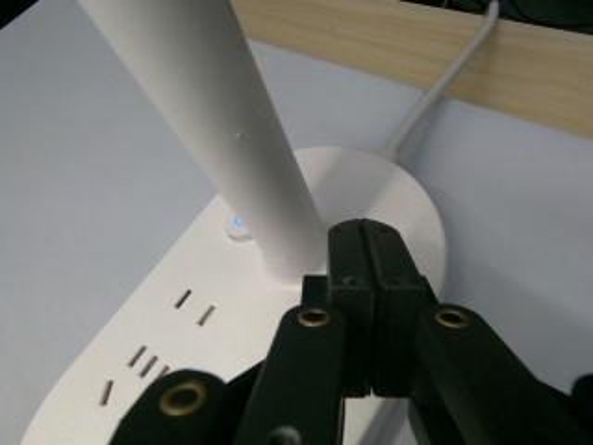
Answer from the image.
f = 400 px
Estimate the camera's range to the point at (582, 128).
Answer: 0.196 m
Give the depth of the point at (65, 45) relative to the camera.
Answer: 0.349 m
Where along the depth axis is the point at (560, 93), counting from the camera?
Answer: 0.210 m
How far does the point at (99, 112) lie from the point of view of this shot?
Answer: 0.283 m
